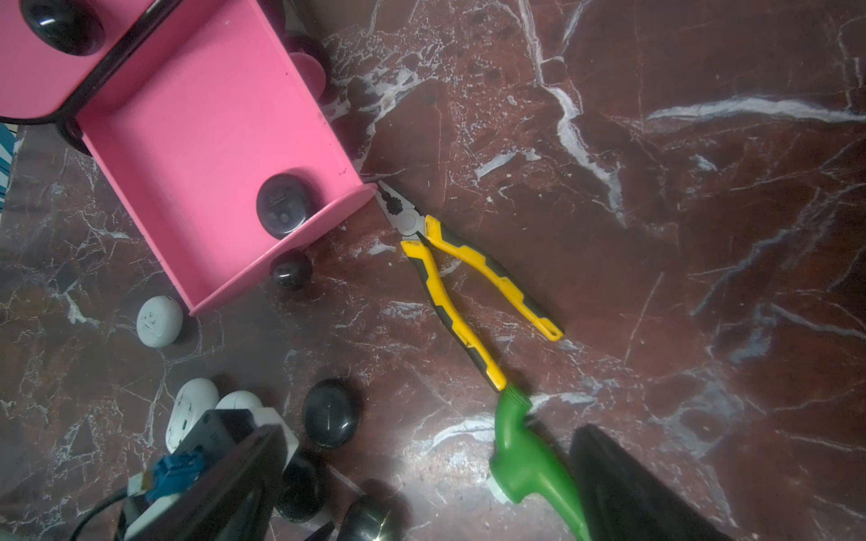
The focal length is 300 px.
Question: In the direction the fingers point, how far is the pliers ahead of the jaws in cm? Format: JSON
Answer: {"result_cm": 16.0}

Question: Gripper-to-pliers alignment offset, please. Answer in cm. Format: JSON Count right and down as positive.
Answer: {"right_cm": -0.4, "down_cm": -0.6}

